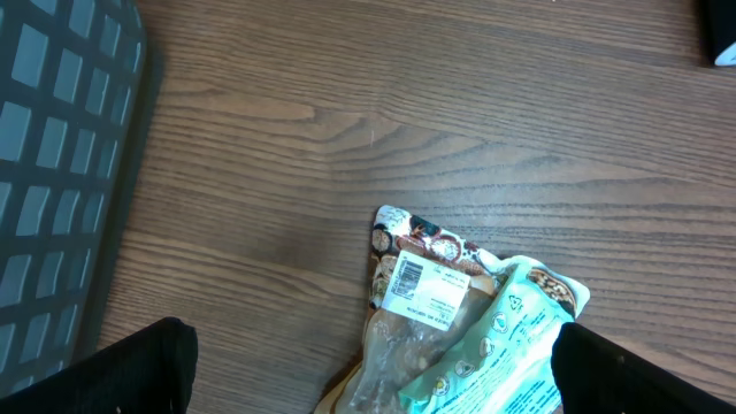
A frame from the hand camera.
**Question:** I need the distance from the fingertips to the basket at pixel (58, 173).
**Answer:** ~20.2 cm

